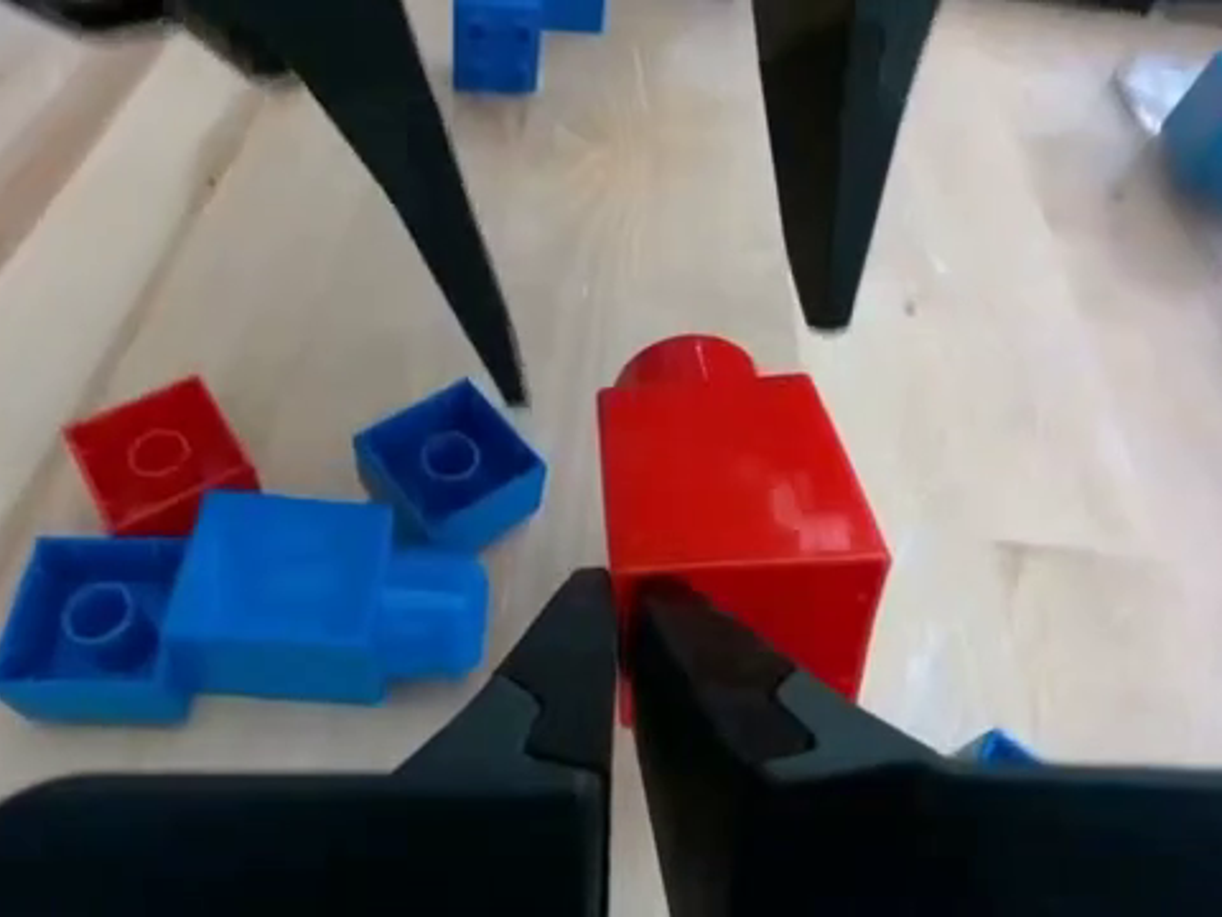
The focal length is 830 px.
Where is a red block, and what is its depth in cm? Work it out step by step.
Pixel: (159, 454)
Edge pixels: (91, 496), (230, 432)
Span in pixels = √((230 - 91)² + (496 - 432)²) = 153 px
Real span ≈ 3.1 cm
Distance from the camera = focal length × real span / span in pixels = 830 × 3.1 / 153 = 16.8 cm
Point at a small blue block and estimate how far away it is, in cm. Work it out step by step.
Pixel: (482, 42)
Edge pixels: (454, 47), (538, 47)
Span in pixels = 538 - 454 = 84 px
Real span ≈ 3.0 cm
Distance from the camera = focal length × real span / span in pixels = 830 × 3.0 / 84 = 29.6 cm
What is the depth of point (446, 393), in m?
0.19
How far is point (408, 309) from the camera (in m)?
0.24
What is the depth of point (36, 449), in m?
0.20
